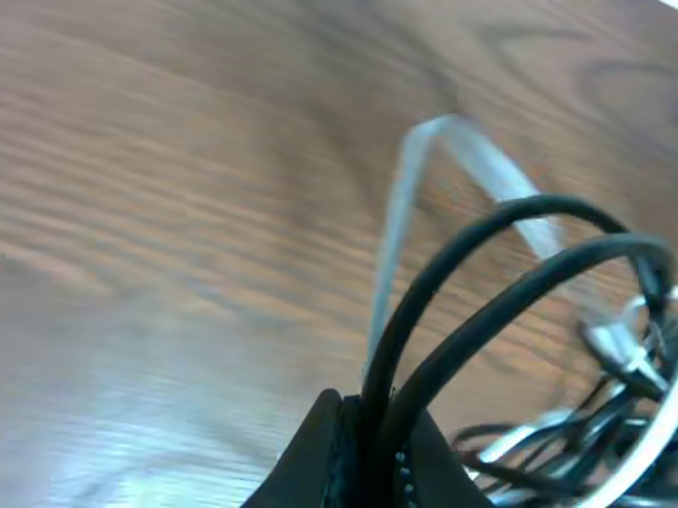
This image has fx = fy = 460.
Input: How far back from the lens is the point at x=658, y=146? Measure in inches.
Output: 14.8 in or so.
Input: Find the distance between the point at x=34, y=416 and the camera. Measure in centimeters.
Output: It's roughly 26.0 cm from the lens.
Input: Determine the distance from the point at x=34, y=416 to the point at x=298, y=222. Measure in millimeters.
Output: Looks like 183 mm.
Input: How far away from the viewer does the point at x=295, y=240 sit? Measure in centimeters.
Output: That's 30.0 cm.
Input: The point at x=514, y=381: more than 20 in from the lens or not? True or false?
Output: false
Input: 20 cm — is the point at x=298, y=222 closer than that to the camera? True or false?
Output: false
